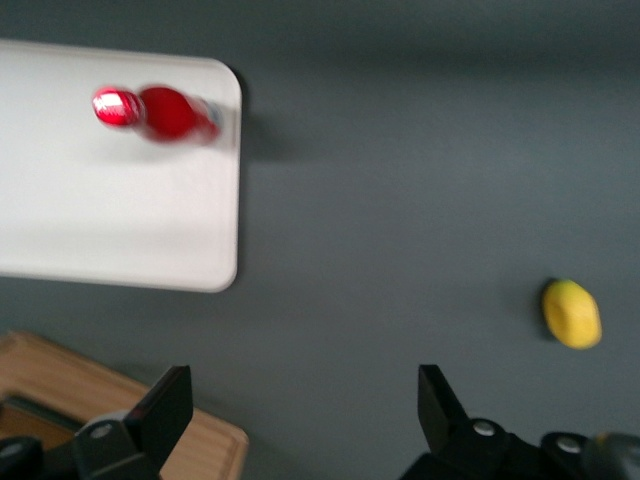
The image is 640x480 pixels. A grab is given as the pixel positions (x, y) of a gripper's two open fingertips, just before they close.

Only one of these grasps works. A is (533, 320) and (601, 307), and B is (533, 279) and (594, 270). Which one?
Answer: A

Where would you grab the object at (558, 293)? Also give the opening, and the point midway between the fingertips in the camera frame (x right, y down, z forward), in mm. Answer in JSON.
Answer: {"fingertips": [[535, 312], [598, 307]], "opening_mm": 77, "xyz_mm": [297, 85, 468]}

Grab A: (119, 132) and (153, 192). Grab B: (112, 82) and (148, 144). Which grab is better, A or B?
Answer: B

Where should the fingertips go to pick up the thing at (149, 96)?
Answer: [[144, 147], [150, 79]]

